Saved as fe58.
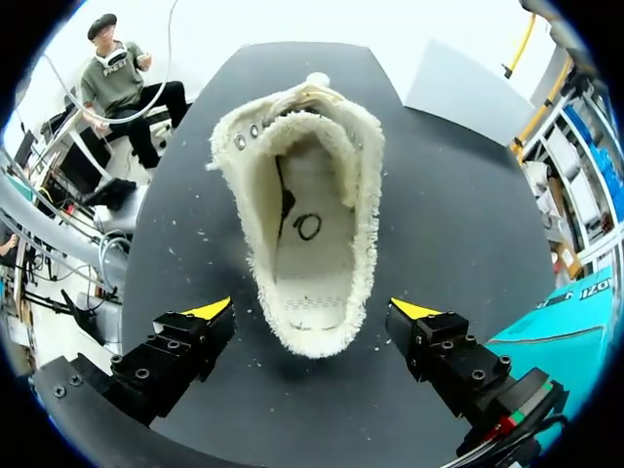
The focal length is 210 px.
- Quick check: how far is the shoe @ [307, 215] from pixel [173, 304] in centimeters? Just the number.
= 14.7
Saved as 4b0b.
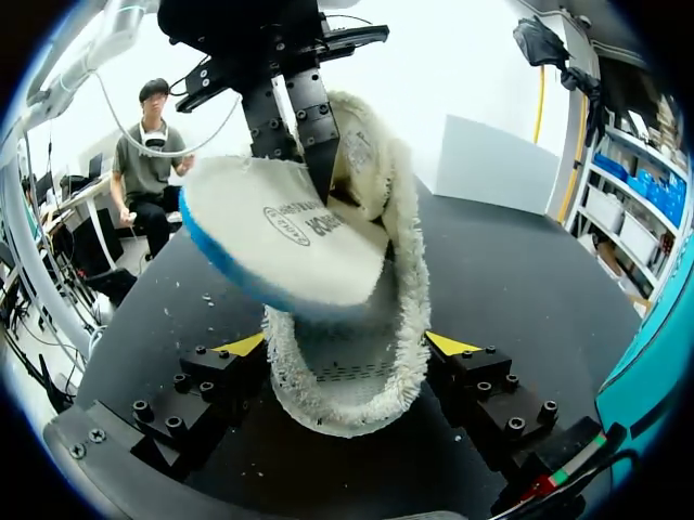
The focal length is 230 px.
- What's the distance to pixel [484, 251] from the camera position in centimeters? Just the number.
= 22.1
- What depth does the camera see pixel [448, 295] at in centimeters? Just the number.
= 16.6
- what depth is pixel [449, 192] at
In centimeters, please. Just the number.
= 35.4
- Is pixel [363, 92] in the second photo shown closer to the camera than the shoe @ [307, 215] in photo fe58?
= no
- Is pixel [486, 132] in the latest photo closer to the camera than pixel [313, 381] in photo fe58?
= no
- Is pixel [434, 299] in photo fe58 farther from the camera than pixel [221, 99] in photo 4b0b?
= no
